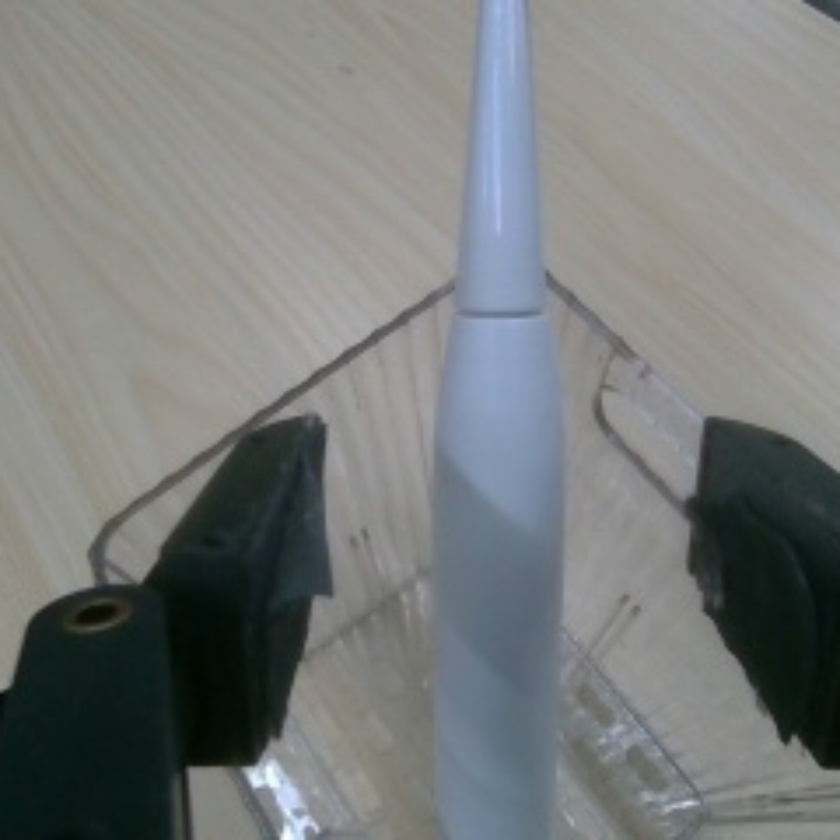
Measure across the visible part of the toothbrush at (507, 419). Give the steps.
True size ~ 2.0 cm
Edge pixels: (439, 418), (561, 421)
Size in the image = sqrt((561 - 439)**2 + (421 - 418)**2) = 122 px
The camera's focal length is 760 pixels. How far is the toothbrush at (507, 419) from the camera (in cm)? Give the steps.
Depth = focal length * true size / size in the image = 760 * 2.0 / 122 = 12.5 cm
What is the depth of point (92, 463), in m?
0.247
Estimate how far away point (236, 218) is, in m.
0.299
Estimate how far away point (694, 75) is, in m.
0.337
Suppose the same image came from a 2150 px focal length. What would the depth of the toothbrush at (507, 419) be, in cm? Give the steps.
Depth = focal length * true size / size in the image = 2150 * 2.0 / 122 = 35.2 cm
